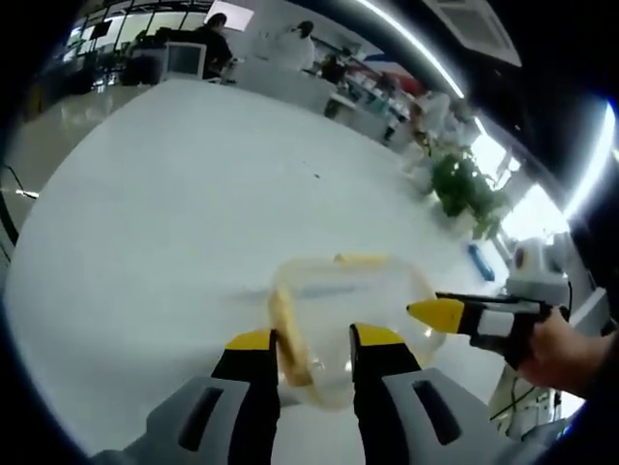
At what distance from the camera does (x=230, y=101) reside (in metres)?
0.51

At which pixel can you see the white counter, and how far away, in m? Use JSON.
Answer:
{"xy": [164, 213], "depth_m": 0.188}

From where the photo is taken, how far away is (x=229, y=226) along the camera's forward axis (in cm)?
22.5

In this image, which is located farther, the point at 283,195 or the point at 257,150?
the point at 257,150

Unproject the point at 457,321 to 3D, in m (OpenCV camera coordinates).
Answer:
(0.114, 0.070, 0.123)

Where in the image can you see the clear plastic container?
(348, 310)

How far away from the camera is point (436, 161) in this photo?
0.65 metres

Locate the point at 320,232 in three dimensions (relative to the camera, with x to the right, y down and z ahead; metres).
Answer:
(0.008, -0.001, 0.296)

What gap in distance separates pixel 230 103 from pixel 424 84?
5237 mm

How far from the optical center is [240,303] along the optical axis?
0.17 meters

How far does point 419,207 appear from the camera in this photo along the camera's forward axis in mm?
621

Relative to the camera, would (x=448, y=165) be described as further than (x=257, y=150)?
Yes

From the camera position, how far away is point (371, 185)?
520mm

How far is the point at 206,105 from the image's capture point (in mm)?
425

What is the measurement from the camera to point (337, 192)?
0.40m

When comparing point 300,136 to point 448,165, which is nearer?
point 300,136

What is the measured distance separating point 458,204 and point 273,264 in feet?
2.19

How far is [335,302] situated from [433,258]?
348 mm

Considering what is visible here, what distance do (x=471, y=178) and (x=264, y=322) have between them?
715 millimetres
